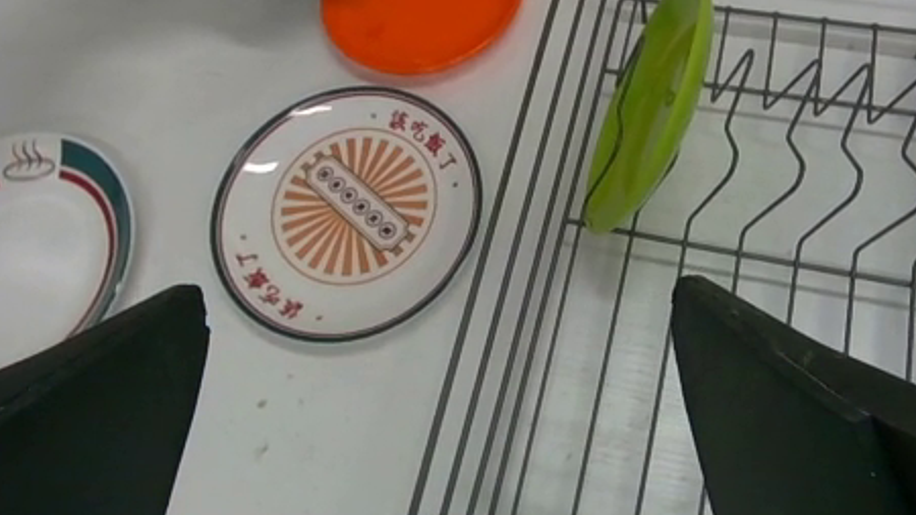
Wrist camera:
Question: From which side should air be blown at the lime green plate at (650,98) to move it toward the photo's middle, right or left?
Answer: right

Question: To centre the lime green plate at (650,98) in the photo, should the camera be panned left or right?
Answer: right

